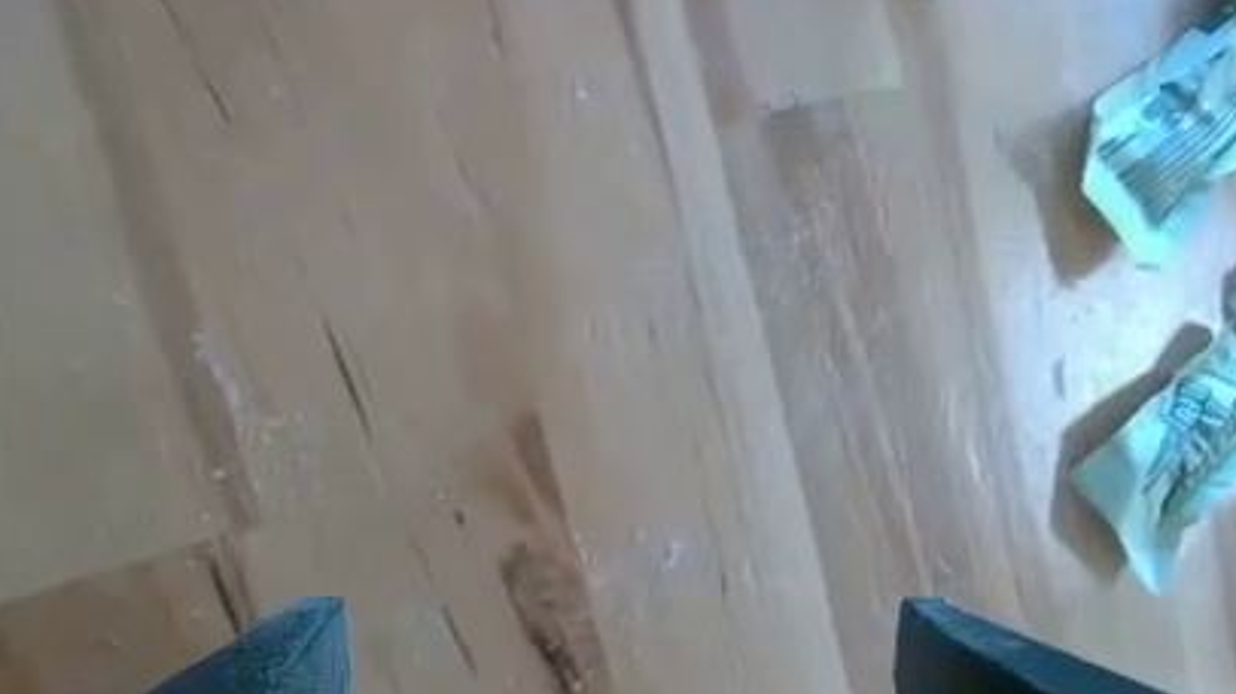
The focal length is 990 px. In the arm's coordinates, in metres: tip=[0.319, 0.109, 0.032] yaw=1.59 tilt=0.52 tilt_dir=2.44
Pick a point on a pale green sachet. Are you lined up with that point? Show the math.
Pale green sachet: at (1185, 126)
Where the gripper would land: (507, 594)
Error right in the image ≈ 0.150 m
Error up in the image ≈ 0.092 m
Image right, in the arm's axes = (cos(yaw), sin(yaw)) = (cos(1.59), sin(1.59)) = (-0.019, 1.000)
Image up, in the arm's axes = (-sin(yaw), cos(yaw)) = (-1.000, -0.019)
Move = error right · image right + error up · image up = 0.150 · (-0.019, 1.000) + 0.092 · (-1.000, -0.019) = (-0.095, 0.148) m
New position = tip + move = (0.319, 0.109) + (-0.095, 0.148) = (0.224, 0.257) m
Distance to move = √((-0.095)² + 0.148²) = 0.176 m
Lined up (within 0.02 m)? 0.176 ≥ 0.02, so no
